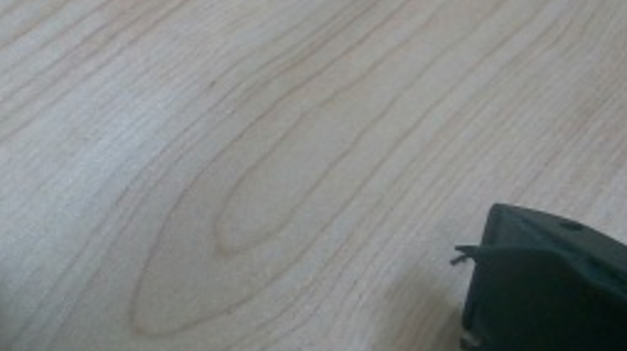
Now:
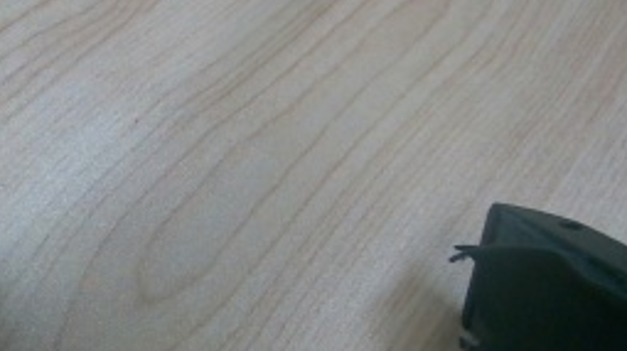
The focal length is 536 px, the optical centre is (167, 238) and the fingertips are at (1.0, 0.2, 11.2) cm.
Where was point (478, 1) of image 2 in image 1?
out of view
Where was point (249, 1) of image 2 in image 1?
out of view
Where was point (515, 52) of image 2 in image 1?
[584, 32]
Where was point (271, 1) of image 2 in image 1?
out of view
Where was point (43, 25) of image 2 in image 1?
out of view
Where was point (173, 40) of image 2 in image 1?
[247, 8]
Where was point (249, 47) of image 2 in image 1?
[321, 18]
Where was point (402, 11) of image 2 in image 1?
out of view
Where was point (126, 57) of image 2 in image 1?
[201, 23]
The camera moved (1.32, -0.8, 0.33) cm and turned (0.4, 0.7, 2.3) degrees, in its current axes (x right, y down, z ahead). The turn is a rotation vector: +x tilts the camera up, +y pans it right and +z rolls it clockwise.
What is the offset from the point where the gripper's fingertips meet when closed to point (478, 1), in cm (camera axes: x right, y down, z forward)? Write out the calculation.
Same point in image 1: out of view, so can't triangulate
Depth ~ 12.3 cm
Right of the camera = (x - centre x) * depth / focal length = (478 - 167) * 12.3 / 536 = 7.1 cm
Down from the camera = (y - centre y) * depth / focal length = (1 - 238) * 12.3 / 536 = -5.4 cm
Offset = (right, down, depth) - fingertips = (7.1, -5.4, 12.3) - (1.0, 0.2, 11.2) = (6.1, -5.6, 1.1) cm
Between the fingers? no
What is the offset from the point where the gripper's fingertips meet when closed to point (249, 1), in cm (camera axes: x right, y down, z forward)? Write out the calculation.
Same point in image 1: out of view, so can't triangulate
Depth ~ 12.3 cm
Right of the camera = (x - centre x) * depth / focal length = (249 - 167) * 12.3 / 536 = 1.9 cm
Down from the camera = (y - centre y) * depth / focal length = (1 - 238) * 12.3 / 536 = -5.4 cm
Offset = (right, down, depth) - fingertips = (1.9, -5.4, 12.3) - (1.0, 0.2, 11.2) = (0.9, -5.6, 1.1) cm
Between the fingers? no
